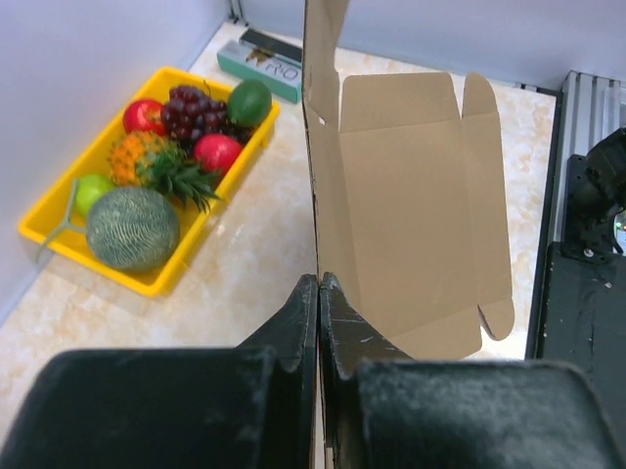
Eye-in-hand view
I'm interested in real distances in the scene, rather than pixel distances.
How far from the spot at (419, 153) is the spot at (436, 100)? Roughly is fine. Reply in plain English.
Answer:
Roughly 68 millimeters.
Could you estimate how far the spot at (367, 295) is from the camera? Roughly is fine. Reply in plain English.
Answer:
That's 429 millimeters.
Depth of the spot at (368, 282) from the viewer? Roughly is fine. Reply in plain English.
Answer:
Estimated at 429 millimeters.
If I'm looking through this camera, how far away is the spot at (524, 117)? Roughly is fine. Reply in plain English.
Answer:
Roughly 697 millimeters.
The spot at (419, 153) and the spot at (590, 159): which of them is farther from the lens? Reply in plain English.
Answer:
I think the spot at (590, 159).
